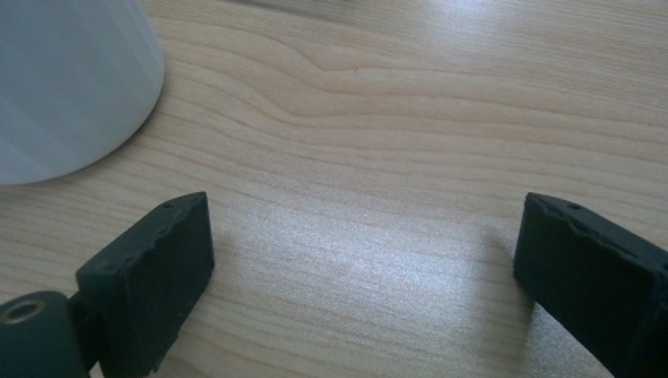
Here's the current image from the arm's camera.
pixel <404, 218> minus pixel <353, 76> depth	-3 cm
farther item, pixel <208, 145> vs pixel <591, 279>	pixel <208, 145>
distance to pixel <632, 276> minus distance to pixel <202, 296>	-3 cm
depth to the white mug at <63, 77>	9 cm
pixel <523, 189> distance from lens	11 cm
